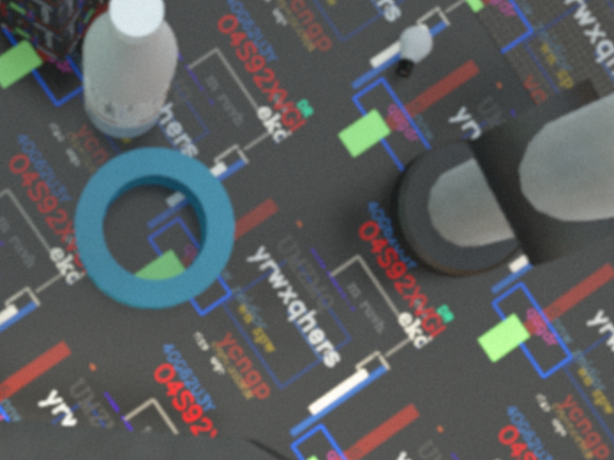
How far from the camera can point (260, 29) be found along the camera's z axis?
35.04 inches

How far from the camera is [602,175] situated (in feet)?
1.800

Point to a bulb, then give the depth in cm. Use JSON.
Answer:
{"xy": [413, 48], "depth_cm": 88.9}

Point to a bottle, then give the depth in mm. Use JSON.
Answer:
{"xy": [129, 62], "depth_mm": 690}

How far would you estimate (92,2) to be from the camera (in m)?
0.830

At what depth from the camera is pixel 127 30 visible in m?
0.637

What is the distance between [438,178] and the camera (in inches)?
34.20

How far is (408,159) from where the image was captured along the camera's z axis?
35.53 inches
